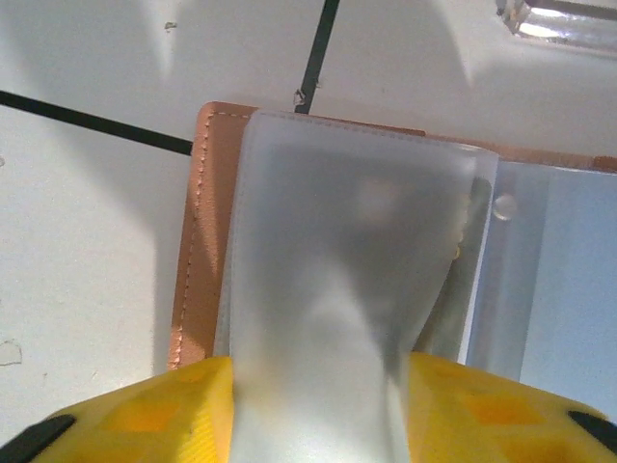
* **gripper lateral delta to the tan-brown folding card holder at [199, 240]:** 31 mm to the left
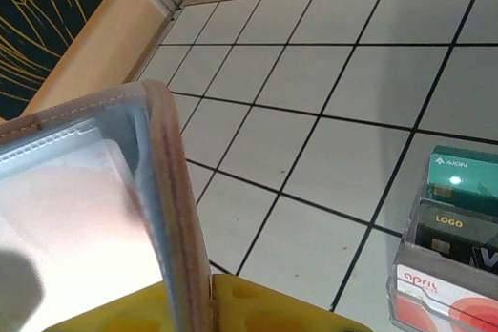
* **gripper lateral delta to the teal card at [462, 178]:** 177 mm to the right
